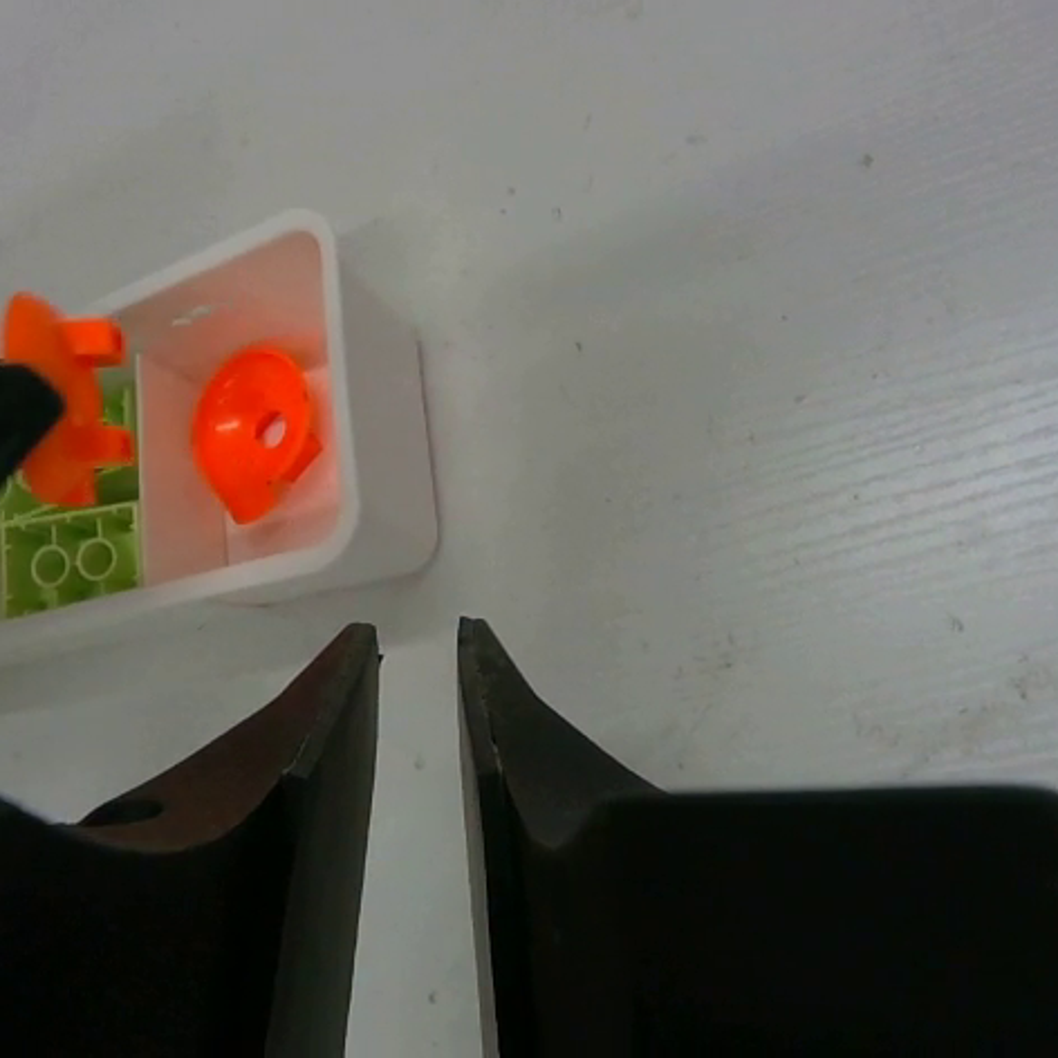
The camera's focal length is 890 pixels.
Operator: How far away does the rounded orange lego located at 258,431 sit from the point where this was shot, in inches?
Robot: about 11.1 in
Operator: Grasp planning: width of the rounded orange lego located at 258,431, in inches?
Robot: about 1.9 in
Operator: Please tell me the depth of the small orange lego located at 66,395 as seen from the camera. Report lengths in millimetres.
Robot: about 184 mm
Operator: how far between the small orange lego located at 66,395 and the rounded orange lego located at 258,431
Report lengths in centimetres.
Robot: about 10.1 cm
